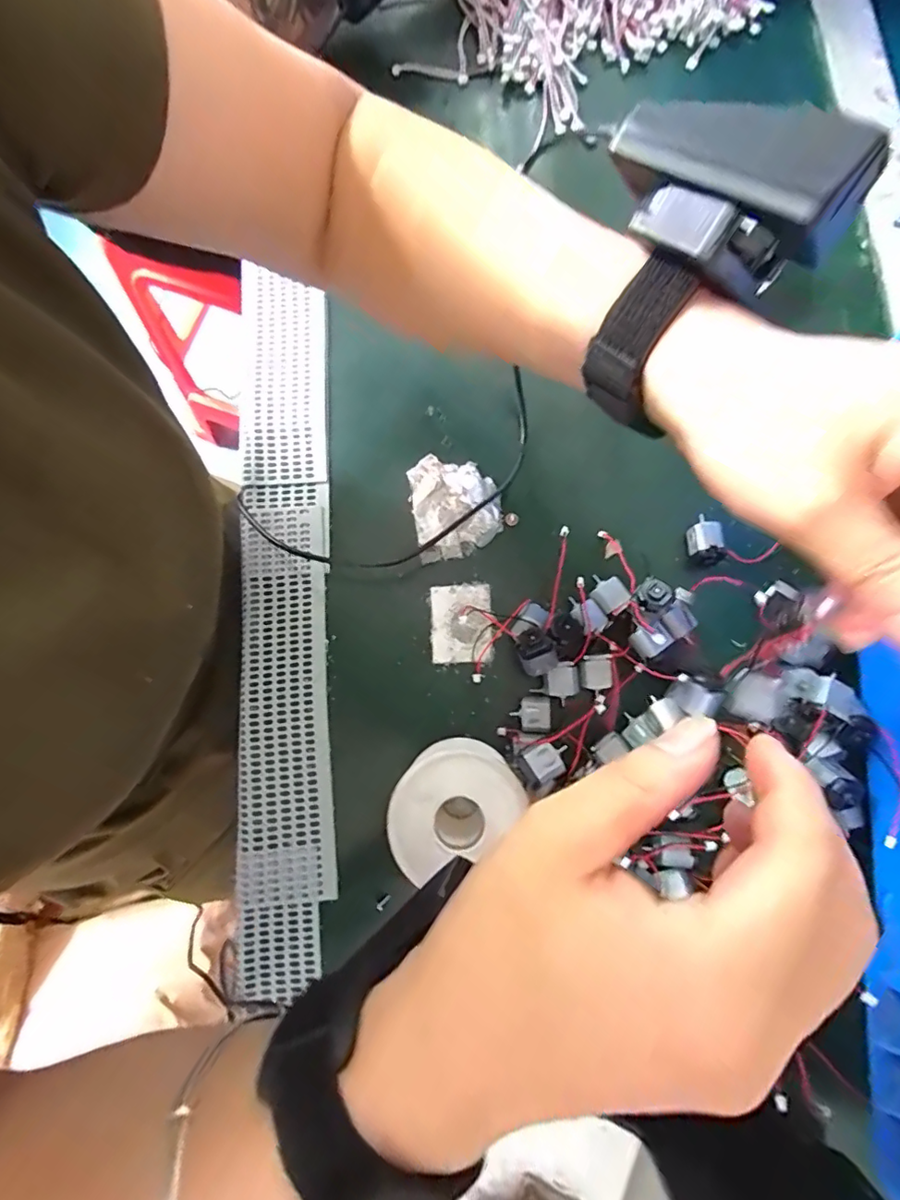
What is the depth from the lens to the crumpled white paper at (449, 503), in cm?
33.3
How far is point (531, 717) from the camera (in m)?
0.293
